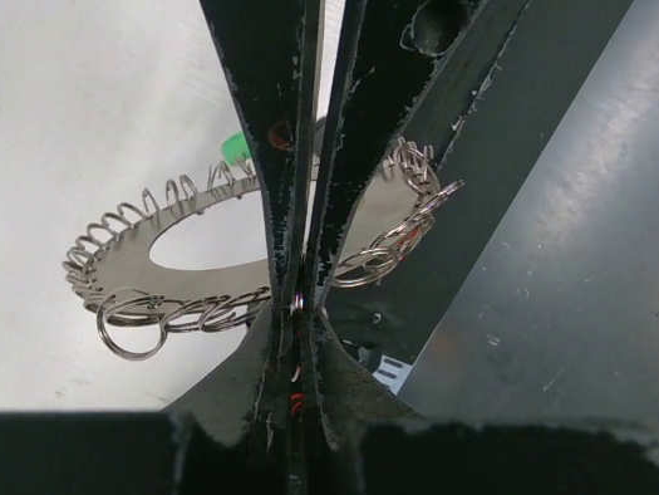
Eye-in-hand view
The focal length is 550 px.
By my estimate, the spot at pixel (303,283) is 12.3 centimetres from the camera.
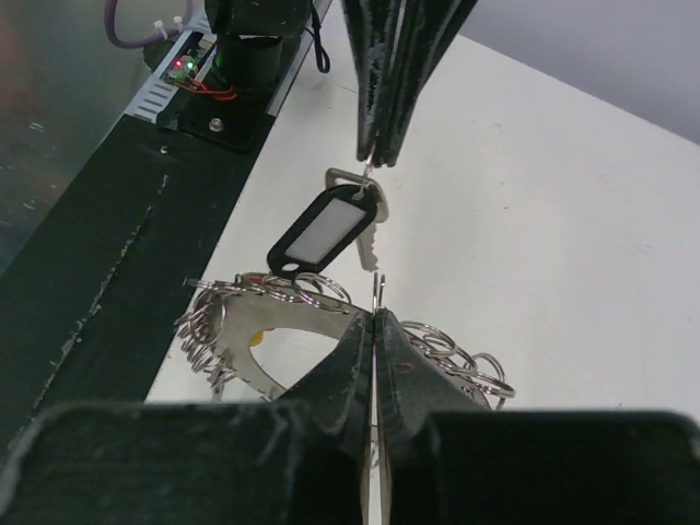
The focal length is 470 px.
By my estimate, the spot at pixel (220,118) is 47.3 centimetres from the camera.
